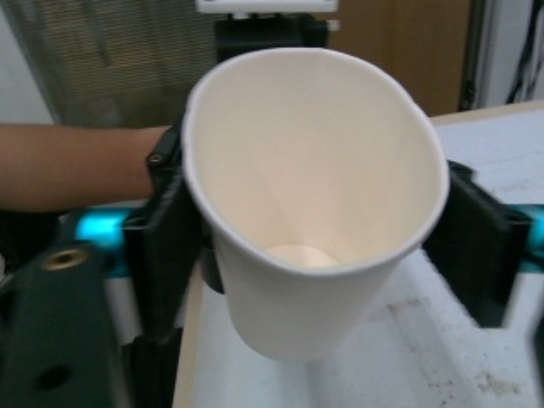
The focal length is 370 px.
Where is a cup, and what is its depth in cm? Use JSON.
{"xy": [313, 162], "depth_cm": 15.7}
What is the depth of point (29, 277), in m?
0.067
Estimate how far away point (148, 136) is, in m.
0.338
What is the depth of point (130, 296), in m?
0.081
